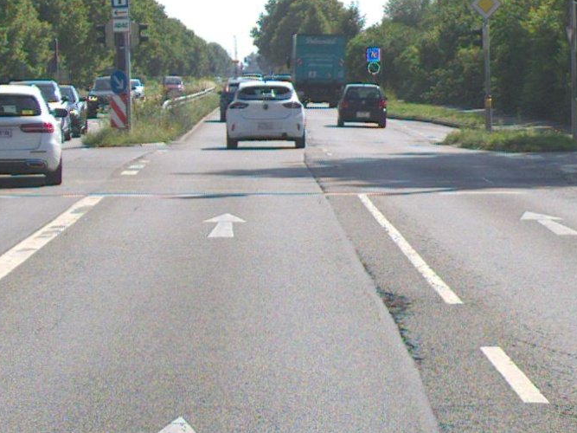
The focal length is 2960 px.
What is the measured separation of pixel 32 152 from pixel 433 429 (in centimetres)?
2892

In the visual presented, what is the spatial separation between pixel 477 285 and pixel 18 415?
835 centimetres

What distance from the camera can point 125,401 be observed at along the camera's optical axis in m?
14.5

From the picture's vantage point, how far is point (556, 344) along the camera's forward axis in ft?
56.6

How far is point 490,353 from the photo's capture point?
1693cm

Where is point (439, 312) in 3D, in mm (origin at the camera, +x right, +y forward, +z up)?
(1001, 19735, -629)

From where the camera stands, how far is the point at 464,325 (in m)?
18.6

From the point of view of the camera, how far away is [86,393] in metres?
14.8

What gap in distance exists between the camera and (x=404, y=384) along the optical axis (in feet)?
49.7

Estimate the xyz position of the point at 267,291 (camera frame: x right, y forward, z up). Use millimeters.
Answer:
(-150, 21597, -538)

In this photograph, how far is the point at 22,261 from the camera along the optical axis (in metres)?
24.9

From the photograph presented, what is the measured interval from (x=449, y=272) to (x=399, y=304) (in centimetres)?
325

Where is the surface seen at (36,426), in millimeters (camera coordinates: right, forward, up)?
(-1140, 13452, -942)

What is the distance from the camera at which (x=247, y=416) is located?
1384cm

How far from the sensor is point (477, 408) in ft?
46.4
